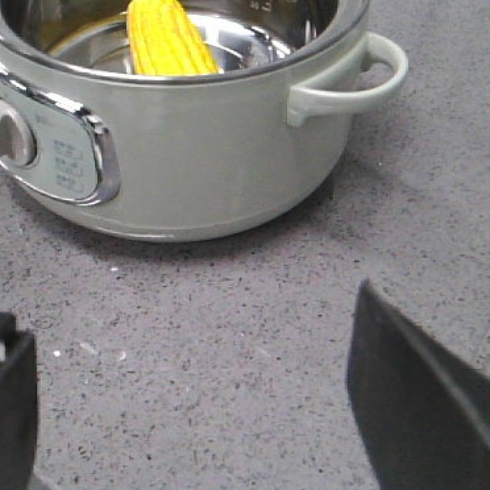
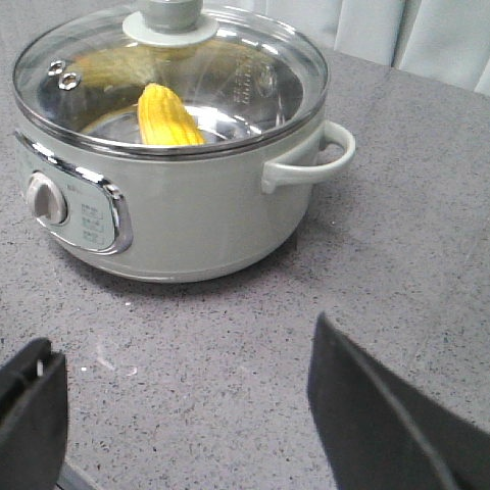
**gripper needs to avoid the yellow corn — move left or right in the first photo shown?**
right

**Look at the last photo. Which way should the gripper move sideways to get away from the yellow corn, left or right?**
right

